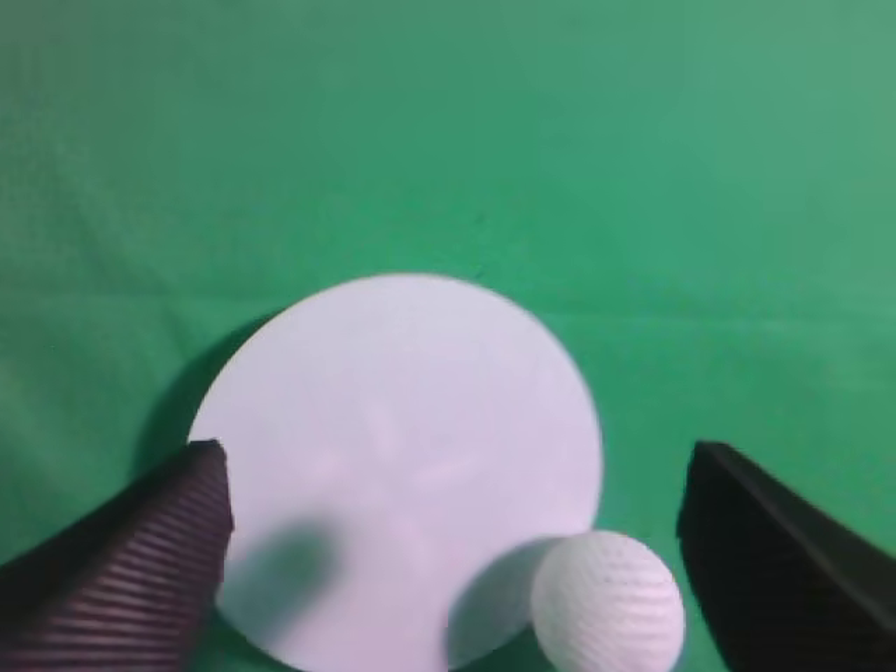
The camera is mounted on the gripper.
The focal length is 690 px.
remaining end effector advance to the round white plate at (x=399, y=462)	68 mm.
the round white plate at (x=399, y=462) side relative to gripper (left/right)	Left.
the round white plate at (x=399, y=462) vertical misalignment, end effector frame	38 mm down.
